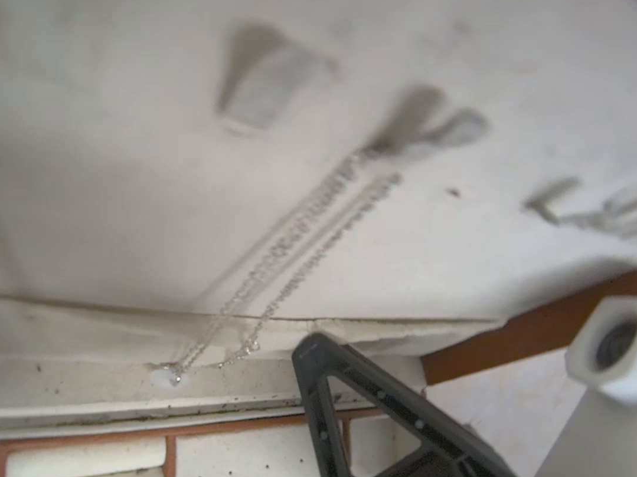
Question: What's the z-distance of point (477, 455) from the camera?
Answer: About 11.9 centimetres

Question: Which is the more distant of point (146, 233) and point (232, 329)?
Answer: Point (232, 329)

Question: Depth comparison between point (217, 197) and point (570, 259): which is farther?
Answer: Point (570, 259)

Question: Find the depth of point (120, 171).
Answer: About 6.1 centimetres

Question: How far away from the viewer does point (447, 300) sit?
Answer: About 15.3 centimetres

Question: what's the real distance point (120, 171) to point (146, 233)
Answer: About 1.9 centimetres

